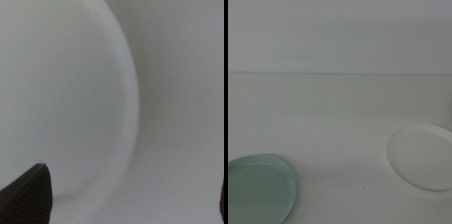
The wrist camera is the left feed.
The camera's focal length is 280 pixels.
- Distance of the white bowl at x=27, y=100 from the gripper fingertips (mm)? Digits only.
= 111
